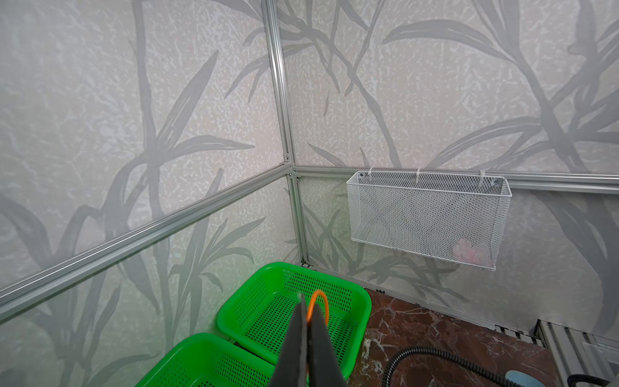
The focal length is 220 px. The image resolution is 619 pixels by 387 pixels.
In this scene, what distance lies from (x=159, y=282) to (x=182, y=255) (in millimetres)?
67

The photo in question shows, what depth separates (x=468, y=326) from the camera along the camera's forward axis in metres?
0.575

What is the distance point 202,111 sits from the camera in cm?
52.9

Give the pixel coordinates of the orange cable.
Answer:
(317, 293)

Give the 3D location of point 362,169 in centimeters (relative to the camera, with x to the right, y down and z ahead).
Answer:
(16.3, -6.6, 65.8)

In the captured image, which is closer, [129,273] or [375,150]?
[129,273]

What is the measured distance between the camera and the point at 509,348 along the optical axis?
0.517 meters

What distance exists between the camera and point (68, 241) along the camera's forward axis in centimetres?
35.7

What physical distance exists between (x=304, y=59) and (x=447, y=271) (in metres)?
0.741

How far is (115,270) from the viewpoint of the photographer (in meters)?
0.413

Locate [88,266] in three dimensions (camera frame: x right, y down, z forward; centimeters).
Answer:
(-35.8, 11.2, 35.2)

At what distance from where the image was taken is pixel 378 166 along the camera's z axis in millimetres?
656

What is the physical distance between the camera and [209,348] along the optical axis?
52.1 centimetres

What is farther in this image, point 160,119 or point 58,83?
point 160,119

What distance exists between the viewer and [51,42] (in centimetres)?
32.2

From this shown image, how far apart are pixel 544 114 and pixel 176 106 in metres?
0.773

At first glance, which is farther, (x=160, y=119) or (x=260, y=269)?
(x=260, y=269)

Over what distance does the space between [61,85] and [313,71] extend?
550 millimetres
